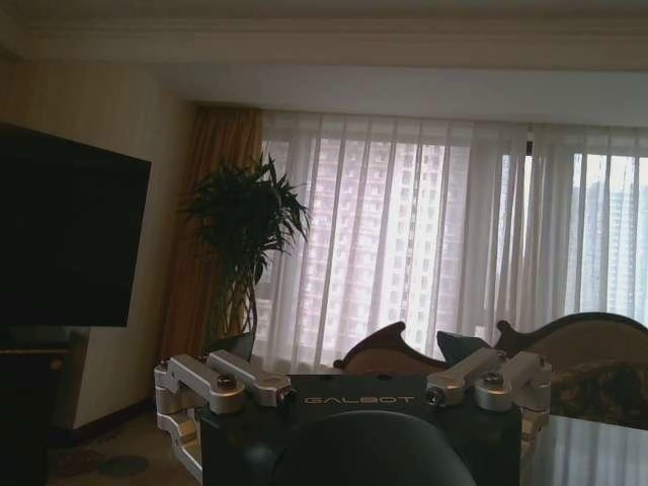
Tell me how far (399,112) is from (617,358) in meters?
1.94

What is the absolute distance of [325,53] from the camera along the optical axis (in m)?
2.16

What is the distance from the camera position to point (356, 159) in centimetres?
300.4

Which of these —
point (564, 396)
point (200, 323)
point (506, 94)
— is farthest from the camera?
point (200, 323)

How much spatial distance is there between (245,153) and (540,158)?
2.14 metres

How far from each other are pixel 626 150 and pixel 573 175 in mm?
388

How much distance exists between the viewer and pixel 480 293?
2.78 metres

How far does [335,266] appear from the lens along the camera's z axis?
115.55 inches

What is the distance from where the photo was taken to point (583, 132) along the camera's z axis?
2.83 m

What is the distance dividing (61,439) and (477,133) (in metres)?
3.28

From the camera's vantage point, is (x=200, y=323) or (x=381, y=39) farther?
(x=200, y=323)

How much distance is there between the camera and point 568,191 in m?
2.80

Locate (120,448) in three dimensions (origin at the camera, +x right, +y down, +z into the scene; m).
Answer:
(-1.185, 1.149, 2.272)

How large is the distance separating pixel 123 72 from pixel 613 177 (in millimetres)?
3280

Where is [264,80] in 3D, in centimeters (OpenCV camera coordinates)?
(-38.6, -103.8, 246.3)

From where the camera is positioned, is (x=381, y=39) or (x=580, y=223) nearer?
(x=381, y=39)

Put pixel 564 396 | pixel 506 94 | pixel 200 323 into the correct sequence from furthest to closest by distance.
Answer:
pixel 200 323 > pixel 506 94 > pixel 564 396

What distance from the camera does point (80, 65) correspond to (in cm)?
240.3

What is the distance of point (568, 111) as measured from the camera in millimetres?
2475

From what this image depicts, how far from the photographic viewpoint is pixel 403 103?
2619 mm

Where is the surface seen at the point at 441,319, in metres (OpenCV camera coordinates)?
(0.803, 0.499, 2.792)

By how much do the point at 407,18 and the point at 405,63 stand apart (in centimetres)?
22.2

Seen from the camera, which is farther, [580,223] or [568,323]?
[580,223]
